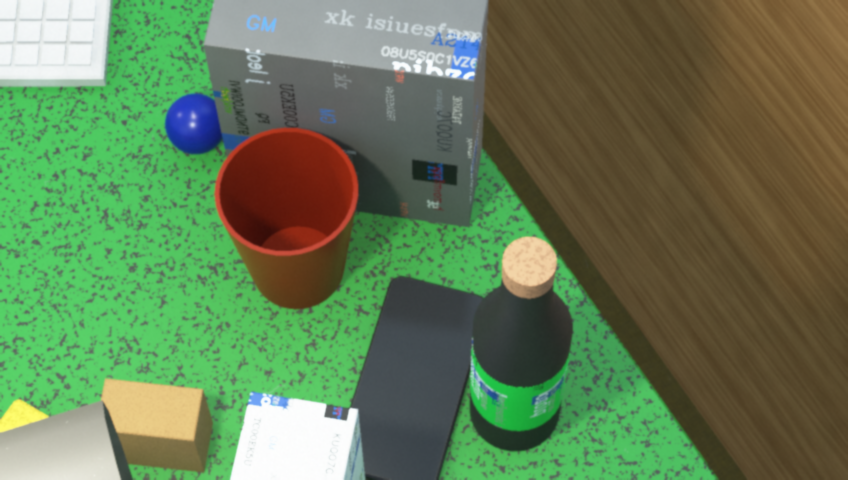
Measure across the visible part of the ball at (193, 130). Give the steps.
Physical span ≈ 4.1 cm
Endpoints: (186, 95), (198, 154)
Apparent span = √((198 − 186)² + (154 − 95)²) = 60 px
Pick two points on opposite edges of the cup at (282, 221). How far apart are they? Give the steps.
Physical span ≈ 8.7 cm
Endpoints: (235, 246), (357, 182)
Apparent span = √((357 − 235)² + (246 − 182)²) = 138 px
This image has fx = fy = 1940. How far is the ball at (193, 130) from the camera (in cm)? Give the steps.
Distance from the camera = focal length × physical span / apparent span = 1940 × 4.1 / 60 = 132.6 cm
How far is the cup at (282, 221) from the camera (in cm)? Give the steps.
Distance from the camera = focal length × physical span / apparent span = 1940 × 8.7 / 138 = 122.3 cm
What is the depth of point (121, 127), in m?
1.38
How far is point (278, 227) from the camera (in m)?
1.33
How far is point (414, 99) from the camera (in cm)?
119.3
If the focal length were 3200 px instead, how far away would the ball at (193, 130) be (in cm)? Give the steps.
Distance from the camera = focal length × physical span / apparent span = 3200 × 4.1 / 60 = 218.7 cm
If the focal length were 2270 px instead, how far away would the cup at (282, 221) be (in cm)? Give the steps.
Distance from the camera = focal length × physical span / apparent span = 2270 × 8.7 / 138 = 143.1 cm
